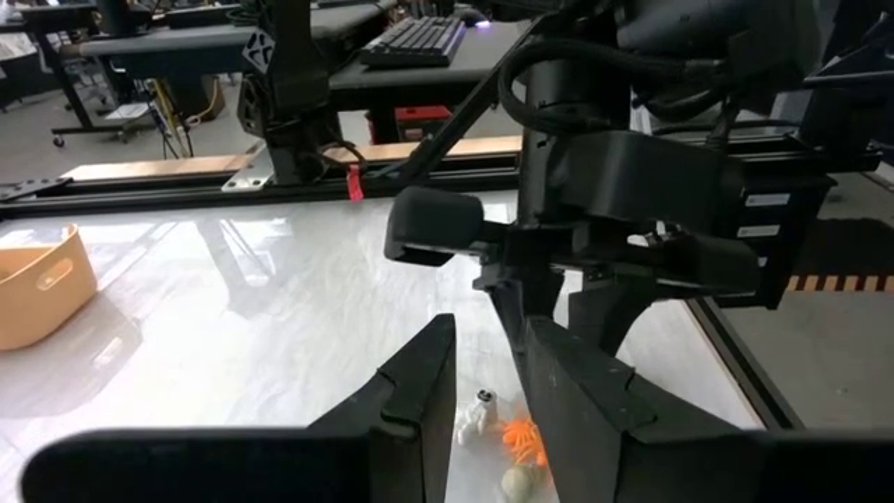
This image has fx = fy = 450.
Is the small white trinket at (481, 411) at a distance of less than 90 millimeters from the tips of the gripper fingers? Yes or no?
no
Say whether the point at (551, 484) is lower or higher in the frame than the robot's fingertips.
lower
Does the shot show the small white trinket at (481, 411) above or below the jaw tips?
below
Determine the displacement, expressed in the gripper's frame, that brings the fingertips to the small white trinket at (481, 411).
7 millimeters to the right, 118 millimeters down, 118 millimeters forward
